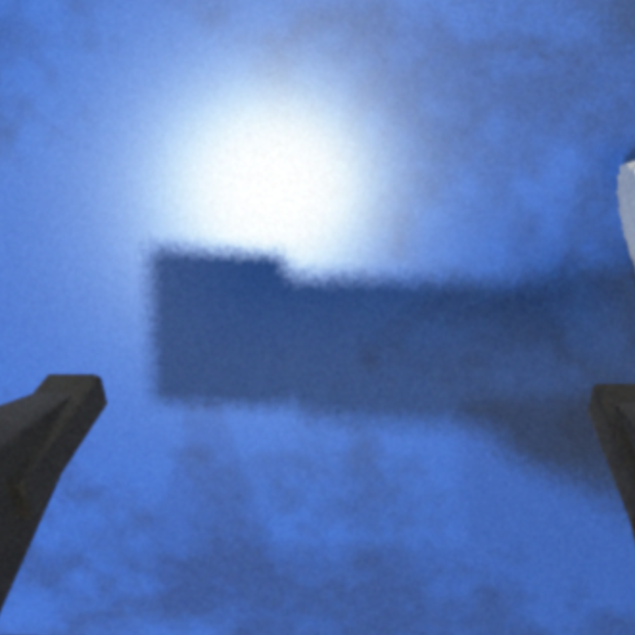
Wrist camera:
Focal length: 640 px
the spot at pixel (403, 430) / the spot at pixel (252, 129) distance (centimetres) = 8
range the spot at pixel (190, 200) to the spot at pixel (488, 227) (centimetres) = 7
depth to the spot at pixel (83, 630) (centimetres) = 20
